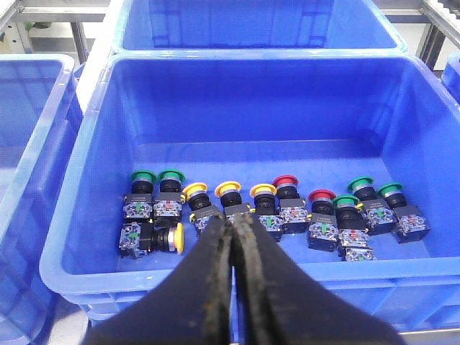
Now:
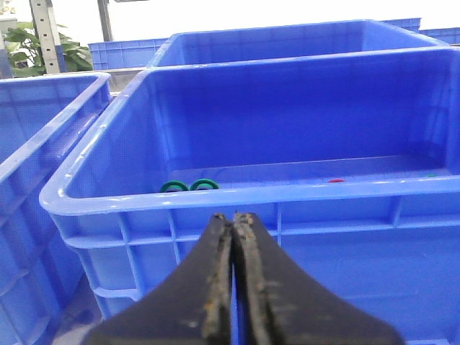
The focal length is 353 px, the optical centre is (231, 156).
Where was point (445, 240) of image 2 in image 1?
[351, 292]
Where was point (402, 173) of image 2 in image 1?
[344, 160]
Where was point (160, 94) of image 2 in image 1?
[127, 81]
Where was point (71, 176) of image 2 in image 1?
[62, 243]
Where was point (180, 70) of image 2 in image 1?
[148, 60]
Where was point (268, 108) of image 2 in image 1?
[233, 97]
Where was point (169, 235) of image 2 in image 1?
hidden
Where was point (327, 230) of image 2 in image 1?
hidden
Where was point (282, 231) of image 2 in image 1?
hidden
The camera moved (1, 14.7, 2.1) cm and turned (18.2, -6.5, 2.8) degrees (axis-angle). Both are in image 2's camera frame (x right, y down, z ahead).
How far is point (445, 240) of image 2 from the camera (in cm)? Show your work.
Match in image 1: (351, 292)
Lens distortion: small
Without the rotation = (351, 292) rotated by (-18.2, 6.5, -2.8) degrees = (441, 448)
Parallax in y = 448 − 240 = 208 px
Pixels from centre = 448 − 156 = 292 px
Depth = (focal length × move down − pixels from centre × move ahead) ÷ parallax = (353 × 14.7 − 292 × 2.1) ÷ 208 = (5189.1 − 613.2) ÷ 208 = 4575.9 ÷ 208 = 22.0 cm
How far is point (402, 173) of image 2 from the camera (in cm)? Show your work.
Match in image 1: (344, 160)
Lens distortion: small
Without the rotation = (344, 160) rotated by (-18.2, 6.5, -2.8) degrees = (401, 272)
Parallax in y = 272 − 173 = 99 px
Pixels from centre = 272 − 156 = 116 px
Depth = (focal length × move down − pixels from centre × move ahead) ÷ parallax = (353 × 14.7 − 116 × 2.1) ÷ 99 = (5189.1 − 243.6) ÷ 99 = 4945.5 ÷ 99 = 50.0 cm
